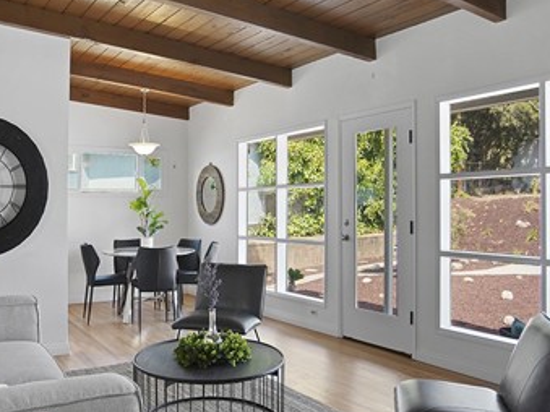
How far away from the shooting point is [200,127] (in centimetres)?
759

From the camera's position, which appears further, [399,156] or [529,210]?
[399,156]

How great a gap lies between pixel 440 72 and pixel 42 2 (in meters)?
3.20

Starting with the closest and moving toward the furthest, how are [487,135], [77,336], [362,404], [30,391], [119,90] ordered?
1. [30,391]
2. [362,404]
3. [487,135]
4. [77,336]
5. [119,90]

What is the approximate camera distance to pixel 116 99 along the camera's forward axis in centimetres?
706

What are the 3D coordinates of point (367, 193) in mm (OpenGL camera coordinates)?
(821, 106, -5064)

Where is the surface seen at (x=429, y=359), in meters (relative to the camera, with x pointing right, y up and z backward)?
(1.21, -1.22, -4.43)

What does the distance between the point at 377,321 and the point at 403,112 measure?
1.83 metres

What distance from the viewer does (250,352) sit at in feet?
9.73

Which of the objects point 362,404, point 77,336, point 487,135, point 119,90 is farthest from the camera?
point 119,90

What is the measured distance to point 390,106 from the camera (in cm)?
481

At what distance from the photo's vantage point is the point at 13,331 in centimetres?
308

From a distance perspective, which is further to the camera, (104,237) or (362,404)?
(104,237)

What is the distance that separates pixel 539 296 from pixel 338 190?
80.6 inches

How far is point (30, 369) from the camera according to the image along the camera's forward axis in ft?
8.00

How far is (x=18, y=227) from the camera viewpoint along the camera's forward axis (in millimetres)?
4298

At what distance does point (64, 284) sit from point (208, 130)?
350 centimetres

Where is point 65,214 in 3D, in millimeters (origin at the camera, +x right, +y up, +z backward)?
(-1823, -78, -4519)

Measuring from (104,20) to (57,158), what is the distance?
1.28m

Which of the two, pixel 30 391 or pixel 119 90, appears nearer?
pixel 30 391

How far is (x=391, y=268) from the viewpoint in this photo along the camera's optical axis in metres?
4.82

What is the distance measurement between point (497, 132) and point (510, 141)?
0.13m

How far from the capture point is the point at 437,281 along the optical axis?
14.5 feet
